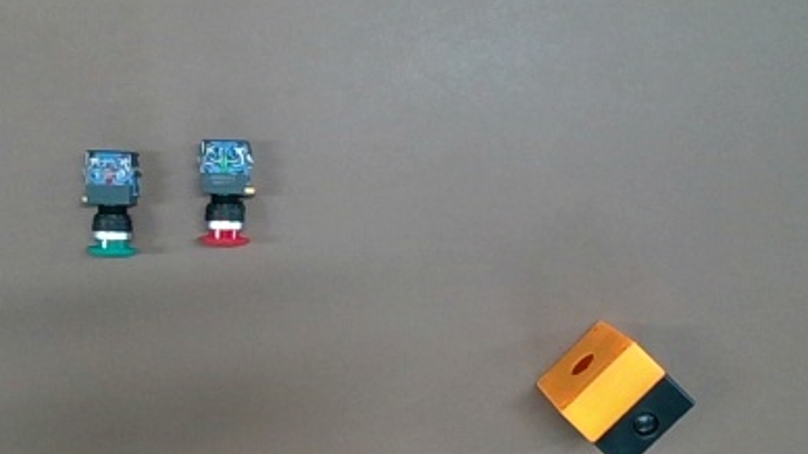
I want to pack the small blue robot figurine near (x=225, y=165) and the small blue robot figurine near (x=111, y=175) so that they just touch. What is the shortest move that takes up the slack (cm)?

5

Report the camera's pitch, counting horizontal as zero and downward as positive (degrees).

83

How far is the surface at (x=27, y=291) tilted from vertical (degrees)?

90

